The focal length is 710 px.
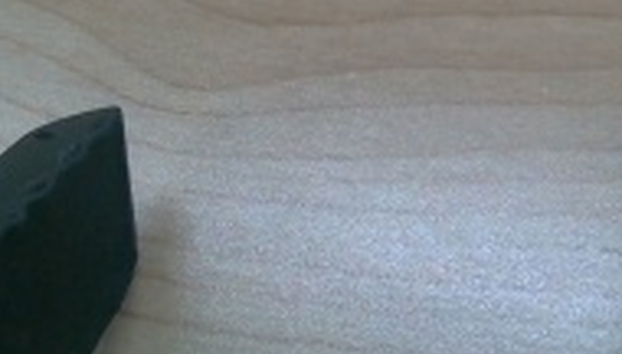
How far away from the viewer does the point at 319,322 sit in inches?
4.06

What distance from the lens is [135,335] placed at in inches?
4.11

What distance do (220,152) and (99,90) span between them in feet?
0.08

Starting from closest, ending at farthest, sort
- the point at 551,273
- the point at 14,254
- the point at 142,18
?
the point at 14,254, the point at 551,273, the point at 142,18

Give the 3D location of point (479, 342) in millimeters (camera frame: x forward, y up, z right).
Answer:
(101, -23, 24)

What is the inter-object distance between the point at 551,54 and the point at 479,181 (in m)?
0.03

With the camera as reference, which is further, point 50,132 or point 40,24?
point 40,24

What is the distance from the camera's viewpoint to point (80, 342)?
0.267 ft

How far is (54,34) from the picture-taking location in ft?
0.41

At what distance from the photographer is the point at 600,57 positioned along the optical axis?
11.5 centimetres

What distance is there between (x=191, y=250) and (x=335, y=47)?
0.04 meters

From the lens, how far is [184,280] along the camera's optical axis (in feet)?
0.35

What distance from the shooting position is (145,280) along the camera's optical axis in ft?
0.35

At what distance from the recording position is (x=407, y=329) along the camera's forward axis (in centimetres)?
10.2

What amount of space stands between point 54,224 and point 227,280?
0.04 metres

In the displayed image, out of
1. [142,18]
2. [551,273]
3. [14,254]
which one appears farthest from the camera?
[142,18]

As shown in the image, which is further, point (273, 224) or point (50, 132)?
point (273, 224)

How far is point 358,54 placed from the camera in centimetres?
11.8

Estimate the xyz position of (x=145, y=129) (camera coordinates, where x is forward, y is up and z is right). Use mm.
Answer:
(116, 8, -26)

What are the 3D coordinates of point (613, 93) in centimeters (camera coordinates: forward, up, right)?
(11.3, 1.4, 5.0)

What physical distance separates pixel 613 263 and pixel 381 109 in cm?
4.2

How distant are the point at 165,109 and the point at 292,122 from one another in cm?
2.1

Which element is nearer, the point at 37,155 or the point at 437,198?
the point at 37,155
